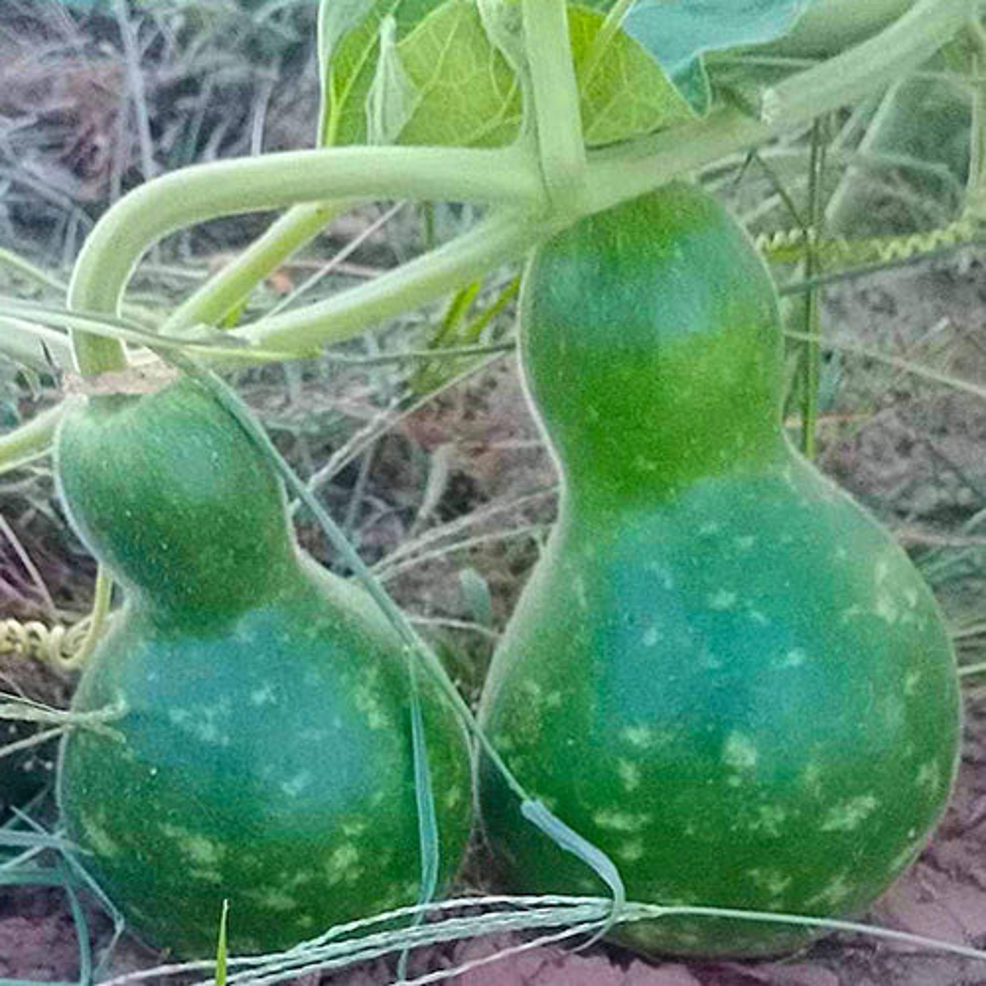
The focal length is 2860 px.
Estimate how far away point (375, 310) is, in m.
0.757
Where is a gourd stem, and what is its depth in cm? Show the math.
Location: (279, 192)
Opposite edges: (77, 263), (523, 152)
Span in the image = √((523 − 77)² + (263 − 152)²) = 460 px
True span ≈ 11.5 cm
Depth = focal length × true span / span in the image = 2860 × 11.5 / 460 = 71.5 cm
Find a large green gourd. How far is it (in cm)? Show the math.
Location: (704, 606)
Opposite edges: (628, 210), (770, 949)
Span in the image = √((770 − 628)² + (949 − 210)²) = 753 px
True span ≈ 20.4 cm
Depth = focal length × true span / span in the image = 2860 × 20.4 / 753 = 77.5 cm
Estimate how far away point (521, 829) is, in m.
0.794
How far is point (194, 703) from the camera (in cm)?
76.0
